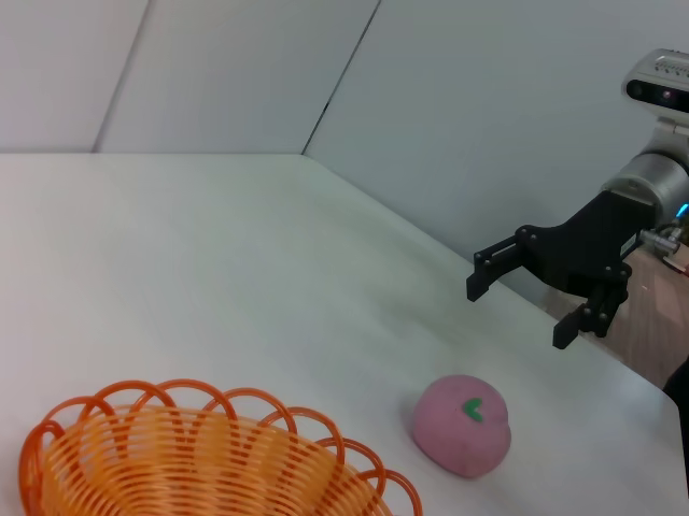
### How much farther than the spot at (540, 373) is the spot at (661, 362) from the camera? Report lengths in centimeters.
Approximately 138.5 cm.

### How much farther than the spot at (65, 26) is the pale wall at (484, 97) from the camera? Report lengths in centimeters.
Approximately 33.5 cm.

### How much farther than the spot at (424, 415) is the spot at (599, 367) from the camera? Report lengths in centimeters.
Approximately 30.8 cm.

### How much farther than the spot at (138, 462) is the spot at (171, 258) from the camera? Report lengths in centimeters.
Approximately 19.1 cm.

### I'd like to know the distance between the pale wall at (484, 97) and the spot at (424, 415). Report lengths in centimeters.
About 49.2 cm, straight-line.

